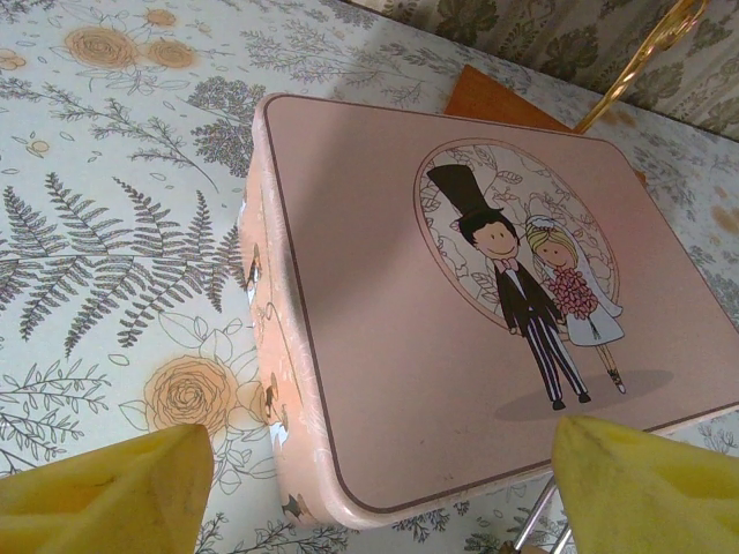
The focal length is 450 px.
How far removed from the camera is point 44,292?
0.204 m

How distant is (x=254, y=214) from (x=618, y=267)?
186mm

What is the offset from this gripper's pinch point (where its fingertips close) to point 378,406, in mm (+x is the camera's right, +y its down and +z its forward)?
(0, 8, 52)

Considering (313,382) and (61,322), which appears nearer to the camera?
(313,382)

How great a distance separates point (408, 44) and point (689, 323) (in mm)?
346

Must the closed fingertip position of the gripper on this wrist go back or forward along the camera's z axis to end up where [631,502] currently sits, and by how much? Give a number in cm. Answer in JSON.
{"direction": "back", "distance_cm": 2.7}

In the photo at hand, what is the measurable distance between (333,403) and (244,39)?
0.316 m

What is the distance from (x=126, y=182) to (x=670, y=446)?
26.7 centimetres

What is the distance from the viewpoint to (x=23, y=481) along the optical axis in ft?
0.226

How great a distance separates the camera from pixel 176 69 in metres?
0.303

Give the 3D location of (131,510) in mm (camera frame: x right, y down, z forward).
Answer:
(-36, 34, 66)

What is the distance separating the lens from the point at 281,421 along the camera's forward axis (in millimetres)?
179

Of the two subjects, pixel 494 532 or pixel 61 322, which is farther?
pixel 494 532

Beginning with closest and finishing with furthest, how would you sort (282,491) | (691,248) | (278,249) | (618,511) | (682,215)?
(618,511), (278,249), (282,491), (691,248), (682,215)

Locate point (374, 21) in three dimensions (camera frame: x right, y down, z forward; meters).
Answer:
(0.001, -0.247, 0.431)

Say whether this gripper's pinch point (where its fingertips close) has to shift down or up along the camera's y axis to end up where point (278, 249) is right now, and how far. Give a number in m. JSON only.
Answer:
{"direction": "up", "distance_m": 0.044}

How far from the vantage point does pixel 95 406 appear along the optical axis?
0.190m

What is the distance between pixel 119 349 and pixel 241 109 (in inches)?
7.20

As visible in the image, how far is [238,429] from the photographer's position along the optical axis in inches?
8.12

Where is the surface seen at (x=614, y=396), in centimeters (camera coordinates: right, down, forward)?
(10.1, 5.0, 18.7)

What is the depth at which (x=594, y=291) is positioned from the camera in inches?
8.49

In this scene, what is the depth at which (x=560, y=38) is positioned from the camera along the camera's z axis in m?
0.497

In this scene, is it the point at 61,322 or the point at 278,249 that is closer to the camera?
the point at 278,249

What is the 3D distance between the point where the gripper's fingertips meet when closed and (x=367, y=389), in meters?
0.054

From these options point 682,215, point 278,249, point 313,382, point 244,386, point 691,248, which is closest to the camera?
point 313,382

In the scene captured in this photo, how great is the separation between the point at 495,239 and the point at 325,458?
125mm

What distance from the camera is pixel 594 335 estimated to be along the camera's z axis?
200 millimetres
